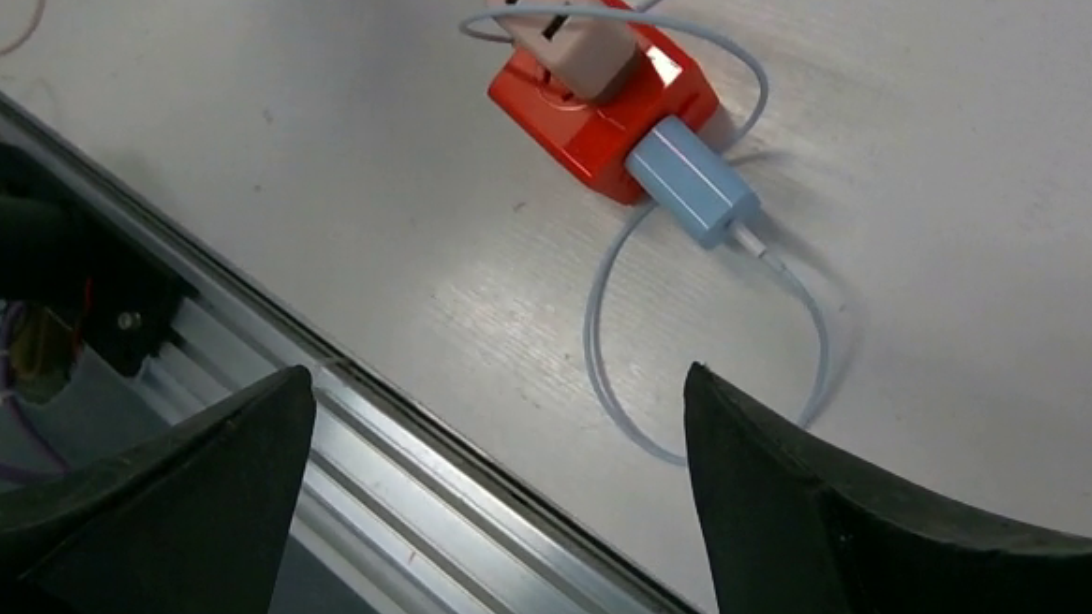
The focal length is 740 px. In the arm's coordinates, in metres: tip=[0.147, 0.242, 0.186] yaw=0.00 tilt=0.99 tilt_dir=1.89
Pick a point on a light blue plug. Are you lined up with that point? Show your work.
Light blue plug: at (693, 186)
Spot straight below the gripper: (695, 352)
Offset right in the picture ≈ 0.011 m
Offset up in the picture ≈ 0.061 m
Picture right, in the arm's axes = (cos(yaw), sin(yaw)) = (cos(0.00), sin(0.00)) = (1.000, 0.000)
Picture up, in the arm's axes = (-sin(yaw), cos(yaw)) = (0.000, 1.000)
Move = offset right × picture right + offset up × picture up = 0.011 × (1.000, 0.000) + 0.061 × (0.000, 1.000) = (0.011, 0.061) m
Goal = tip + move = (0.147, 0.242) + (0.011, 0.061) = (0.158, 0.303) m
Length of the move = √(0.011² + 0.061²) = 0.062 m
Lined up (within 0.02 m)? 0.062 ≥ 0.02, so no
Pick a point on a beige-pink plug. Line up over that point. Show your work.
Beige-pink plug: at (553, 27)
Spot straight below the gripper: (695, 352)
Offset right in the picture ≈ -0.020 m
Offset up in the picture ≈ 0.105 m
Picture right, in the arm's axes = (cos(yaw), sin(yaw)) = (cos(0.00), sin(0.00)) = (1.000, 0.000)
Picture up, in the arm's axes = (-sin(yaw), cos(yaw)) = (0.000, 1.000)
Move = offset right × picture right + offset up × picture up = -0.020 × (1.000, 0.000) + 0.105 × (0.000, 1.000) = (-0.020, 0.105) m
Goal = tip + move = (0.147, 0.242) + (-0.020, 0.105) = (0.127, 0.347) m
Length of the move = √((-0.020)² + 0.105²) = 0.107 m
Lined up before moving (within 0.02 m)? 0.107 ≥ 0.02, so no
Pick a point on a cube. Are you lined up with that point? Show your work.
Cube: at (600, 102)
Spot straight below the gripper: (695, 352)
Offset right in the picture ≈ -0.019 m
Offset up in the picture ≈ 0.092 m
Picture right, in the arm's axes = (cos(yaw), sin(yaw)) = (cos(0.00), sin(0.00)) = (1.000, 0.000)
Picture up, in the arm's axes = (-sin(yaw), cos(yaw)) = (0.000, 1.000)
Move = offset right × picture right + offset up × picture up = -0.019 × (1.000, 0.000) + 0.092 × (0.000, 1.000) = (-0.019, 0.092) m
Goal = tip + move = (0.147, 0.242) + (-0.019, 0.092) = (0.128, 0.334) m
Length of the move = √((-0.019)² + 0.092²) = 0.094 m
Lined up (within 0.02 m)? 0.094 ≥ 0.02, so no
